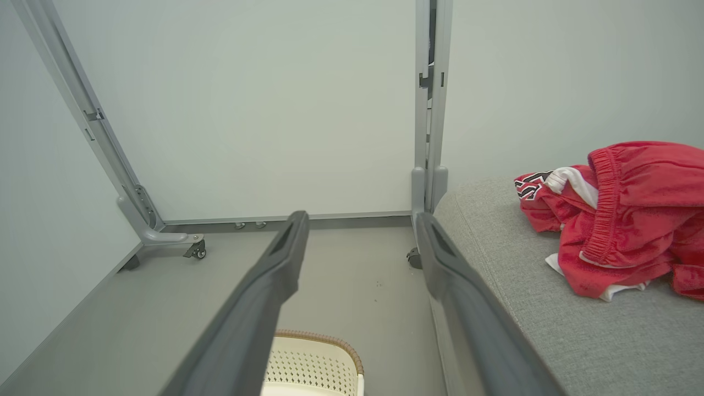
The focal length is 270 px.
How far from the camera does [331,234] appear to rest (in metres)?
0.961

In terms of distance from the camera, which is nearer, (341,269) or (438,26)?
(438,26)

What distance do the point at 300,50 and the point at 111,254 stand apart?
81.1 cm

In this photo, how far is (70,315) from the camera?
653 mm

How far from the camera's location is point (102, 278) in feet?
2.462

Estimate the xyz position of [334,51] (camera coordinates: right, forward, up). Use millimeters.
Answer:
(-44, 690, 374)

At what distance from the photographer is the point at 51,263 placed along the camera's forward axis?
0.625 m

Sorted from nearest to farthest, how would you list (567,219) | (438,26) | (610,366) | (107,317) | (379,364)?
(610,366) < (567,219) < (379,364) < (438,26) < (107,317)

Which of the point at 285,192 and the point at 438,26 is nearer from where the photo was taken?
the point at 438,26

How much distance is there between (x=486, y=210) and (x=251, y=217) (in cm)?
79.7

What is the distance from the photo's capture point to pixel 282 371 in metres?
0.522

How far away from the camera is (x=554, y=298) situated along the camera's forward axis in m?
0.271

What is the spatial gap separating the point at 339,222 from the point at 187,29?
733mm

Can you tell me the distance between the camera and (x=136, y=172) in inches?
35.98

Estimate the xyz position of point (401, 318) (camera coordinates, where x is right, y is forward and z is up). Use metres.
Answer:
(0.123, 0.652, -0.293)

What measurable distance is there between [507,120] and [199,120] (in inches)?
35.11

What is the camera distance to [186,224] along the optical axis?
40.90 inches

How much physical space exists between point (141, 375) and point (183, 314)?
16.4 centimetres

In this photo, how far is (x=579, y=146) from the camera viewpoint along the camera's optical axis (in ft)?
2.470

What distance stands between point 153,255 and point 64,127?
49.7cm

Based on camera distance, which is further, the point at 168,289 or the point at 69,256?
the point at 168,289

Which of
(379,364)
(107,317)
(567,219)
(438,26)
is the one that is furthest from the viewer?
(107,317)

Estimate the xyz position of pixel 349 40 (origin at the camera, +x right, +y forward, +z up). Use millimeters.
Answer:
(-4, 675, 394)
